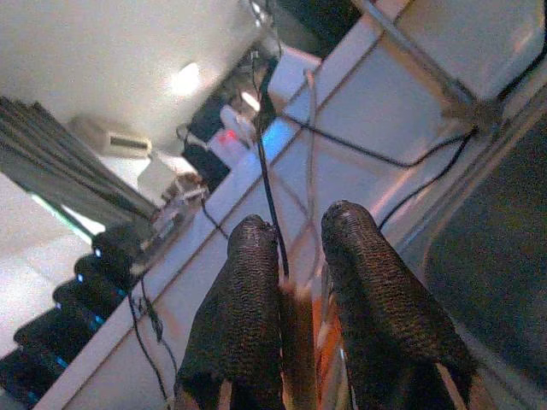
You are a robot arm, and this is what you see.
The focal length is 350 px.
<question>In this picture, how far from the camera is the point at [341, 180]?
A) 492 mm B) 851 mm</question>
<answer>A)</answer>
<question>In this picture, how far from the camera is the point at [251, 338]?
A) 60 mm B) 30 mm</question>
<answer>A)</answer>
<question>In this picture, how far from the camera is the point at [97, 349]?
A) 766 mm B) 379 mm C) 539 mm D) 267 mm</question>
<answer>C)</answer>
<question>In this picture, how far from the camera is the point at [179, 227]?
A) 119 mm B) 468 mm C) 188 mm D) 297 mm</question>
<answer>B)</answer>
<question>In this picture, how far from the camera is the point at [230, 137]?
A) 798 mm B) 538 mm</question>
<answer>B)</answer>
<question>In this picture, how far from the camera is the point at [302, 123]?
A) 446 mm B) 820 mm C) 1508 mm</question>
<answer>A)</answer>
